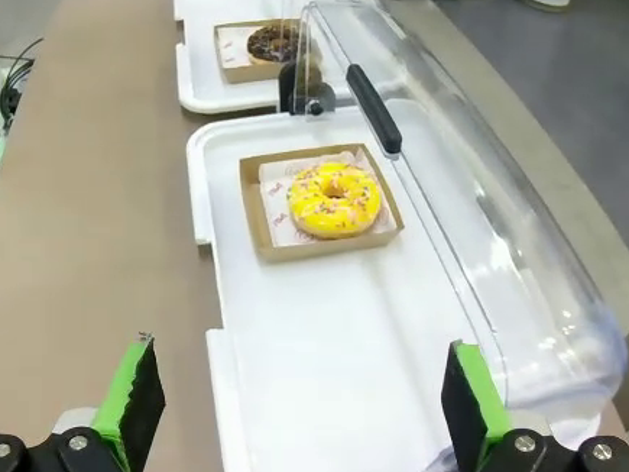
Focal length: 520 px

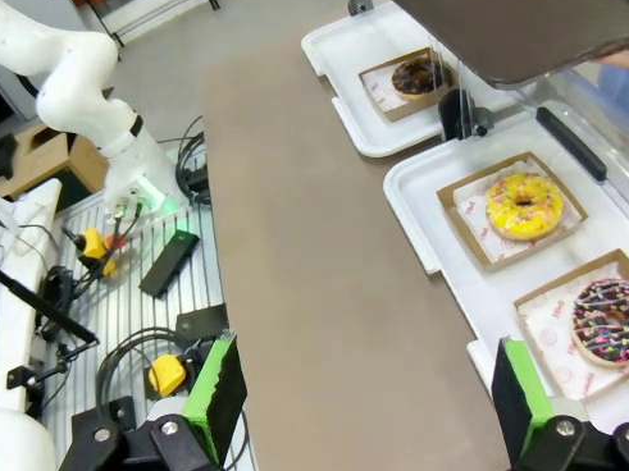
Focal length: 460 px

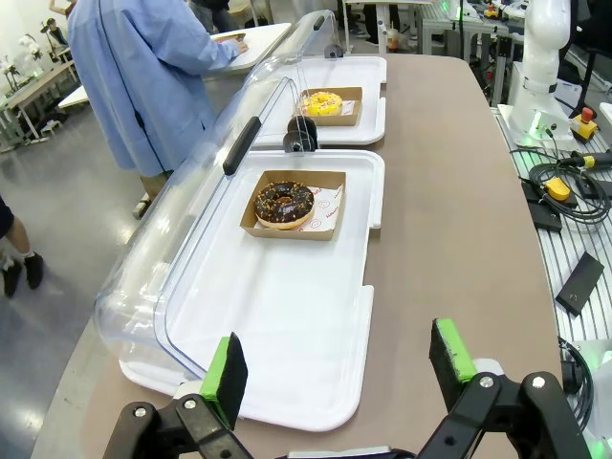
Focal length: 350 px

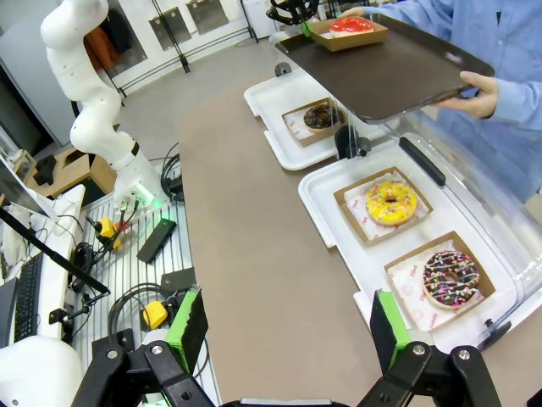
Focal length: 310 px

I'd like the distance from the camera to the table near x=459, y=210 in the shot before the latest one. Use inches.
20.0 inches
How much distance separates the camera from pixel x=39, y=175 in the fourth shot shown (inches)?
91.0 inches
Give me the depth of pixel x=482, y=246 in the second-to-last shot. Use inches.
17.9 inches
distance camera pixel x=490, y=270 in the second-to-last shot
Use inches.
16.8 inches
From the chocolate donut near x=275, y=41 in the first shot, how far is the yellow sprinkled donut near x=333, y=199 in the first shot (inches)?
13.2 inches
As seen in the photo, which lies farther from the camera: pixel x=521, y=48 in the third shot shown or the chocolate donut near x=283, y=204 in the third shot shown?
Pixel x=521, y=48 in the third shot shown
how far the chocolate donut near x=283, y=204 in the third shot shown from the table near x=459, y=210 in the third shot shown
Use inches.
10.8 inches
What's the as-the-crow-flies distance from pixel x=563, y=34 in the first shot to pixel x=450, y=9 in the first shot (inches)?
28.1 inches
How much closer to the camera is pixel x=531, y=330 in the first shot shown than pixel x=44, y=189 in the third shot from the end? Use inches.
35.9 inches
